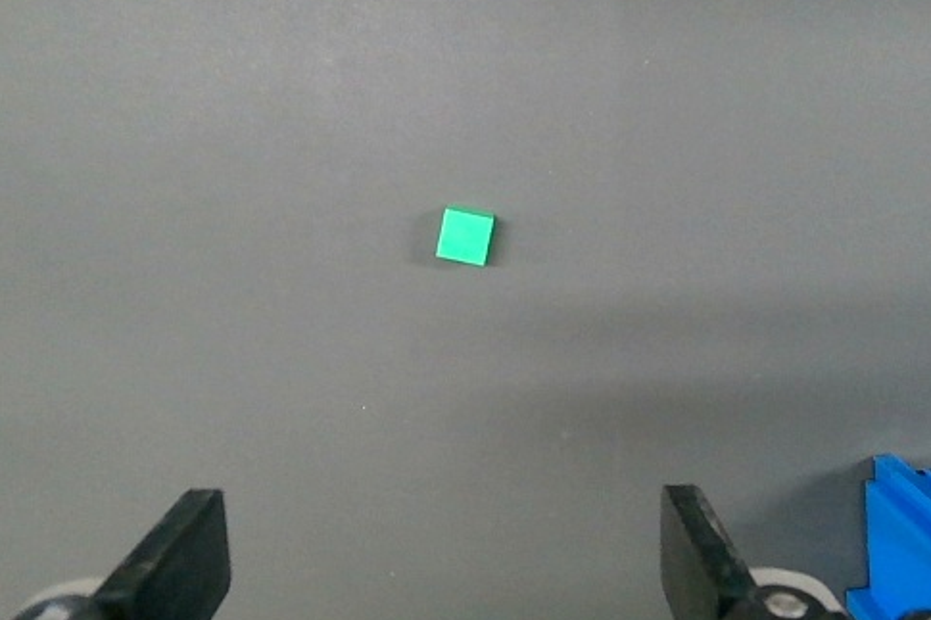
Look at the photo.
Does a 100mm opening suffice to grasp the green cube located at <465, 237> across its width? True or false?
true

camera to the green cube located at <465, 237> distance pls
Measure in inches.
21.8in

